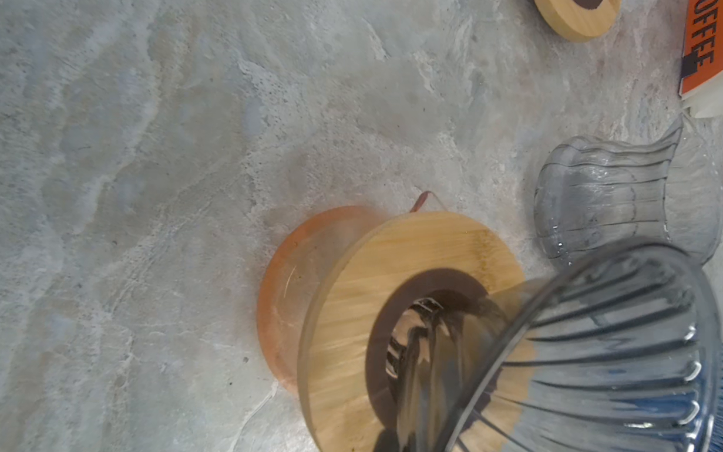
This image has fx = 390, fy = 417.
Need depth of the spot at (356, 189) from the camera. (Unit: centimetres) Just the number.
24.1

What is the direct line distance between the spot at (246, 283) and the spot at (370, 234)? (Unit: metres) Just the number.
0.105

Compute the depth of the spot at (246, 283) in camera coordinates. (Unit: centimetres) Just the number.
21.7

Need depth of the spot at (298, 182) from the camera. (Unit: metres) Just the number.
0.227

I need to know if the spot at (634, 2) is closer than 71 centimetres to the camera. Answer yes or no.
Yes

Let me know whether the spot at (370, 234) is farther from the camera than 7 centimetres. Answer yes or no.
Yes

